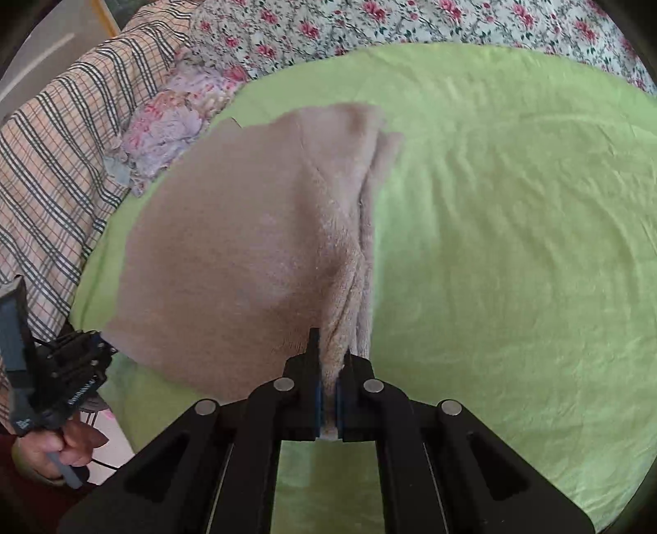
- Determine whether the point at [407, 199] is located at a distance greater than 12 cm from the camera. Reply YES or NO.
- YES
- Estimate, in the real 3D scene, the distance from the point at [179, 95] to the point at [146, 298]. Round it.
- 63 cm
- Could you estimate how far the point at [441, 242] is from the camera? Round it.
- 15 cm
